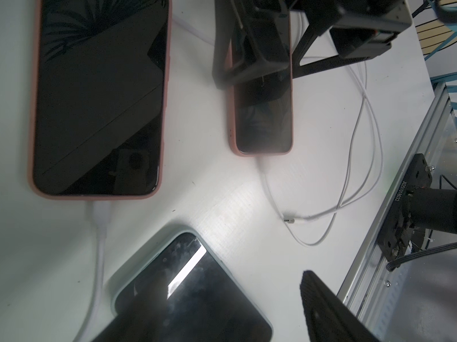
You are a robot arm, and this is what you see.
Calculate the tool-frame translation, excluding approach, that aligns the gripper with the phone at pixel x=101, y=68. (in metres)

Left by 0.085 metres, up by 0.087 metres.

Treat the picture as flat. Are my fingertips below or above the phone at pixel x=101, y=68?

Below.

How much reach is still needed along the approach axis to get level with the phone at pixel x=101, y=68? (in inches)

About 3.0 inches.

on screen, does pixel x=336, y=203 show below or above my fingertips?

Above.

